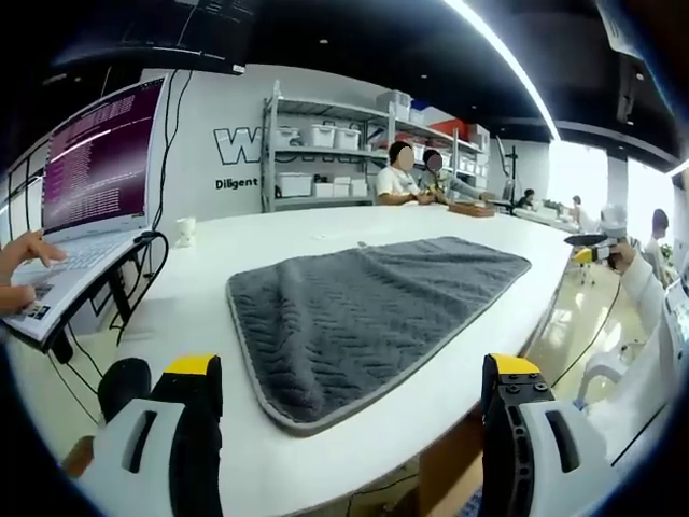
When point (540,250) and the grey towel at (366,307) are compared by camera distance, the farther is point (540,250).
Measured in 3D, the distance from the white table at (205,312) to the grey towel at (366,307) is 24cm.
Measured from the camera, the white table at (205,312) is 28cm away.
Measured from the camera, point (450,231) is 85cm away.
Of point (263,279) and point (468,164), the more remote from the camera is point (468,164).
